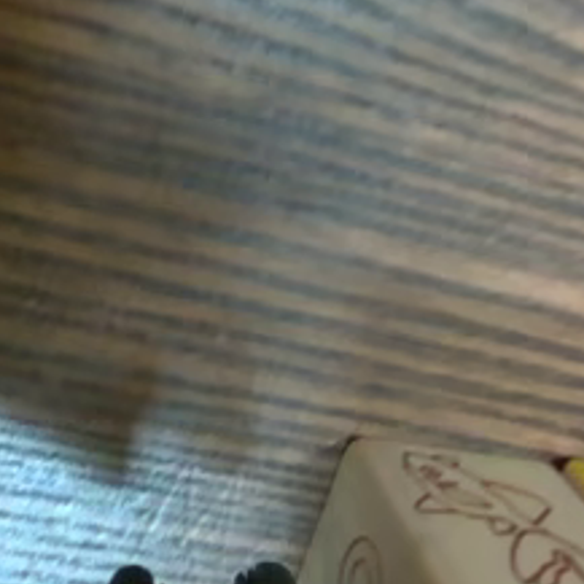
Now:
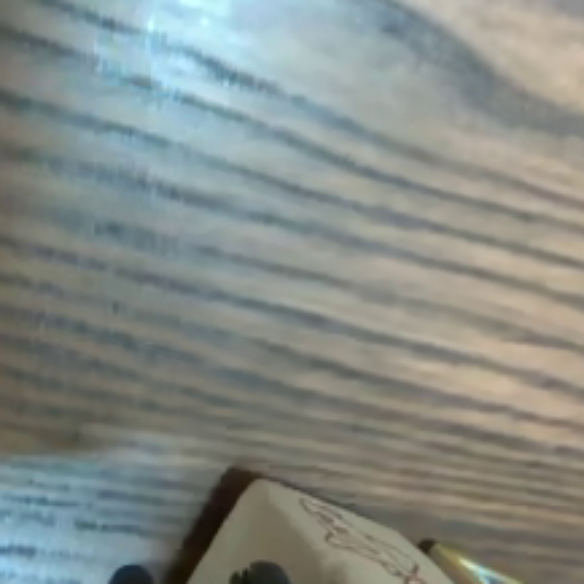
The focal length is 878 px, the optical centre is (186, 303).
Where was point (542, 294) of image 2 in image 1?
out of view
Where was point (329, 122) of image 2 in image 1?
out of view
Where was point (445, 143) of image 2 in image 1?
out of view
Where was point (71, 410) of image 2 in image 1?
[293, 50]
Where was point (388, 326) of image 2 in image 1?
out of view
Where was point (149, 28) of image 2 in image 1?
out of view
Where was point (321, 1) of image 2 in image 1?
out of view
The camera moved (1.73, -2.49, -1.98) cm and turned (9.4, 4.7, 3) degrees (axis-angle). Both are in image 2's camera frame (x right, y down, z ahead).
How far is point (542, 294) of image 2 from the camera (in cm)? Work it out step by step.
In image 1: out of view, so can't triangulate
Estimated depth ≈ 12.5 cm
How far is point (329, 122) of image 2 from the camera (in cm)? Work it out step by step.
In image 1: out of view, so can't triangulate
Estimated depth ≈ 11.1 cm
